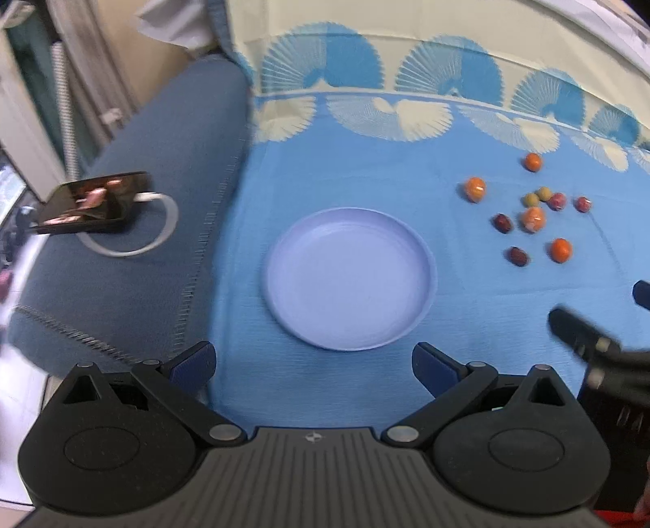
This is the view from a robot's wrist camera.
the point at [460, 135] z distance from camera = 52.6 cm
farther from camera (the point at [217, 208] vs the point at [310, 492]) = the point at [217, 208]
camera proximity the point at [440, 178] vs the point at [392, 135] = the point at [440, 178]
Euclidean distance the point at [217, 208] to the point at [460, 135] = 48.9 cm
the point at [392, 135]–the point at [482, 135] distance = 20.4 cm
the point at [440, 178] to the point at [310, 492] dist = 51.2 cm
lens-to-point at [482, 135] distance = 52.3 cm
